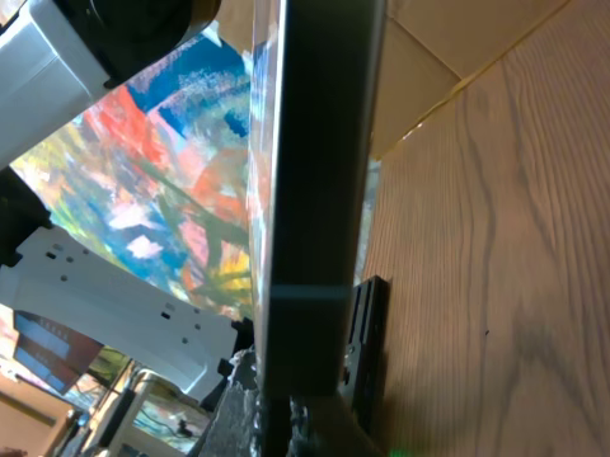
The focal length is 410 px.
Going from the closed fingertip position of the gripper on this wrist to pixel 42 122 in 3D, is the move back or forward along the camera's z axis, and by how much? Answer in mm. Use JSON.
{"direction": "forward", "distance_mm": 139}

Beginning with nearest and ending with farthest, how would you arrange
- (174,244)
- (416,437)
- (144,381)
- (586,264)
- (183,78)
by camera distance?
(586,264), (416,437), (183,78), (174,244), (144,381)

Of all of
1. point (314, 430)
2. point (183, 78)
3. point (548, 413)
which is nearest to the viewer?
point (314, 430)

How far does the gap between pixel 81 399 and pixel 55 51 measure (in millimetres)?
2544

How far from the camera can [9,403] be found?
323.9 centimetres

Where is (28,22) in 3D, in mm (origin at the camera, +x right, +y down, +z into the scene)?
(-140, -105, 196)

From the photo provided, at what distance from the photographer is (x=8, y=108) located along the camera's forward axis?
226 millimetres

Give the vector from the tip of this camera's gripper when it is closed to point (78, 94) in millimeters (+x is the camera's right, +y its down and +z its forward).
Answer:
(-119, -110, 126)

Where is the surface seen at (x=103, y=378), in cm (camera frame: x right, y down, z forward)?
(-102.7, 77.0, 201.5)

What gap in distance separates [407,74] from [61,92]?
61.9 cm

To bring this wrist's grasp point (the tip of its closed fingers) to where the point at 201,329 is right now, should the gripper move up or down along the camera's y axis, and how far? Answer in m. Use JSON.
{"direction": "down", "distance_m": 0.054}

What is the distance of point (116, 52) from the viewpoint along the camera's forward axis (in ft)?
0.675

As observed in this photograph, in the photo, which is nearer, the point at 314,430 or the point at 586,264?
the point at 314,430

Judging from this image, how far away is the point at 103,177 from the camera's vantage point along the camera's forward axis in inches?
43.34

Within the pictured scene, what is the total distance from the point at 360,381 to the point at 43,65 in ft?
1.290

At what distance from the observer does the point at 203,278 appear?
132.1 cm

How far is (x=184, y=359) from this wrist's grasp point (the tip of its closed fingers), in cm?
27.2

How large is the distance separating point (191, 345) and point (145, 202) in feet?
2.897

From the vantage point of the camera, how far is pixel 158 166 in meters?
1.029

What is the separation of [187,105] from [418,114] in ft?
1.582

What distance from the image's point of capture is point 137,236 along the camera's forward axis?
124.9 cm

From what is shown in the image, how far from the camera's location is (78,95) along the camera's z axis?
22.2 centimetres

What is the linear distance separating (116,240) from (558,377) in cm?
126.6

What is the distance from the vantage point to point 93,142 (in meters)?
1.019

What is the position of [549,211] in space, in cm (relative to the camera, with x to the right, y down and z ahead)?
(22.4, -1.6, 39.9)

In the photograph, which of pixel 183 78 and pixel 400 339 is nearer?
pixel 400 339

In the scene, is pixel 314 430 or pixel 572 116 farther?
pixel 572 116
